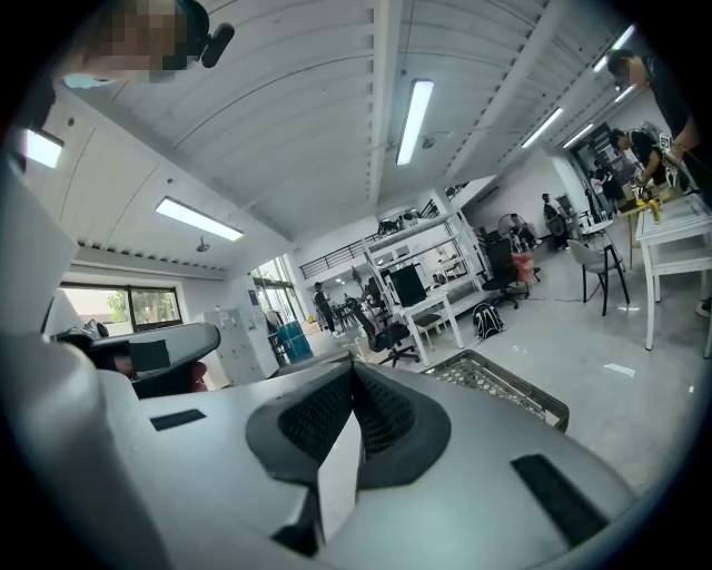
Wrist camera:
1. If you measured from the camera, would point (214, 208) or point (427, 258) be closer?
point (214, 208)
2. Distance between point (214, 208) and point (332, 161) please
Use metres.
1.72 m
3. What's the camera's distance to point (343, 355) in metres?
3.06 m
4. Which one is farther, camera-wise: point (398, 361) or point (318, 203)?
point (318, 203)
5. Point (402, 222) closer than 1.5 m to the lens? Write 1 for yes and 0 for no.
0
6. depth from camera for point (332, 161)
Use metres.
1.97 m
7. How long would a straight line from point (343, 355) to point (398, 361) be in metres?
1.19 m
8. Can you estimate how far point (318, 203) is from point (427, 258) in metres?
4.38 m
